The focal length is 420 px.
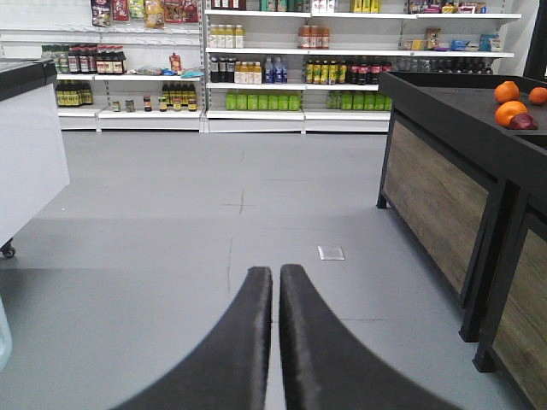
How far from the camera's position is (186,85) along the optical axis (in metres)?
3.98

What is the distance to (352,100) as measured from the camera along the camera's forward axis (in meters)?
4.01

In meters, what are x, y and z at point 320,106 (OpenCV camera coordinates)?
(0.485, -0.844, 4.151)

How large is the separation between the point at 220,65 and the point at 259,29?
51.3 centimetres

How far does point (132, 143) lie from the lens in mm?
3552

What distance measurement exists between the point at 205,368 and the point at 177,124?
3916 mm

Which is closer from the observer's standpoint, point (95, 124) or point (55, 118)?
point (55, 118)

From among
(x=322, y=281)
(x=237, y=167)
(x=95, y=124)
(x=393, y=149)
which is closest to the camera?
(x=322, y=281)

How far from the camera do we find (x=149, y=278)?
1.77 meters

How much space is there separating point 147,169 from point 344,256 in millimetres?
1643

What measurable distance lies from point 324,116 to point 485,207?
2689 mm

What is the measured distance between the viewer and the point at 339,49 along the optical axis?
3949 mm

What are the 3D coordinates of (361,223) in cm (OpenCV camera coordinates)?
(48.4, 16.7, 226.4)

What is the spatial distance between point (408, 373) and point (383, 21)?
3.43 m

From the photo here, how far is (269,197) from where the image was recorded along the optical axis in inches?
101.08

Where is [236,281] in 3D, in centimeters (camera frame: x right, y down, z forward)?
(-14.6, 37.2, 176.3)

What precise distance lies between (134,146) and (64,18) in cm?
142.5

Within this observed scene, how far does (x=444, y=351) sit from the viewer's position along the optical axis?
1.41 metres

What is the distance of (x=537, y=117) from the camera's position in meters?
1.56

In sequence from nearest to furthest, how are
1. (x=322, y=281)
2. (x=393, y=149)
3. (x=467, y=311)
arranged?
(x=467, y=311)
(x=322, y=281)
(x=393, y=149)

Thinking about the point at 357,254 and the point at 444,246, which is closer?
the point at 444,246

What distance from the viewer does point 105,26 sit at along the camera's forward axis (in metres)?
3.80

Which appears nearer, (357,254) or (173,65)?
(357,254)
